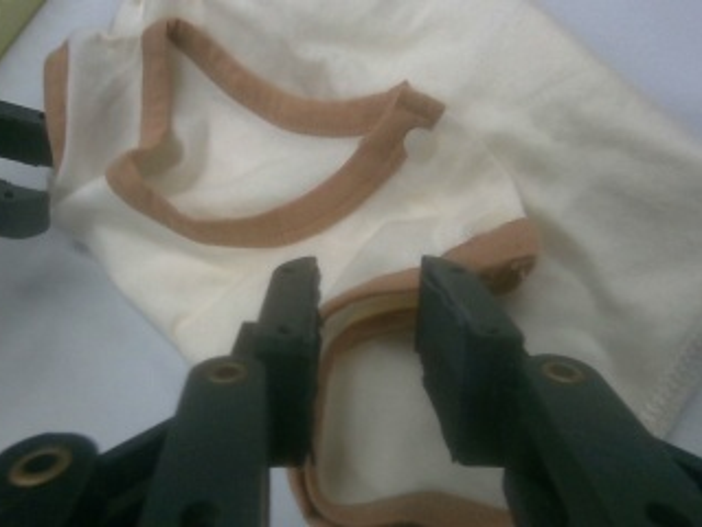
The garment @ x=573, y=165 and the spot at pixel x=143, y=374: how much farther off is the second one? Answer in cm. Roughly is fine.
The gap is 6 cm.

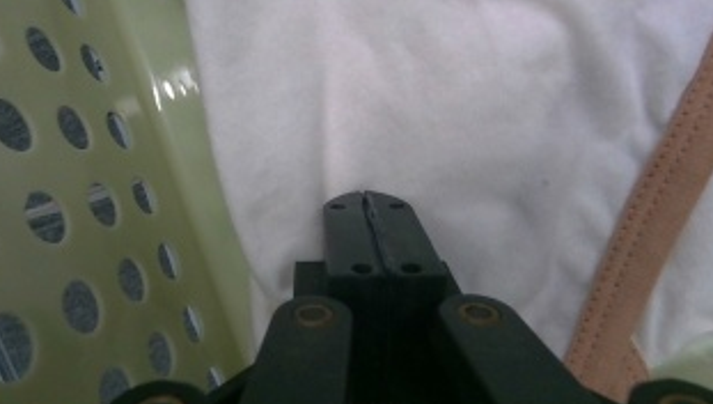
The basket wall @ x=10, y=212 and the spot at pixel x=102, y=138: how much farther off is the second one? Answer in cm. Roughly is fine.
The gap is 3 cm.

